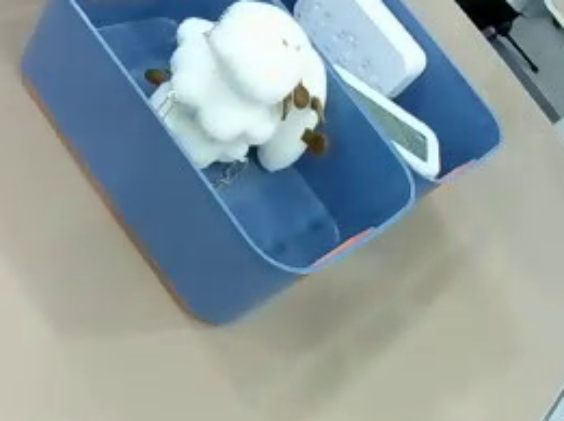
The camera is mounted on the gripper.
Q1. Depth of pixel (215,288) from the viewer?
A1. It's about 49.9 centimetres away.

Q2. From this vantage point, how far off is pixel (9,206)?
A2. Its depth is about 49.1 centimetres.

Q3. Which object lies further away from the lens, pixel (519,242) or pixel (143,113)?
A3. That's pixel (519,242).

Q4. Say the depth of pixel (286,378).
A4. Estimated at 55.1 centimetres.

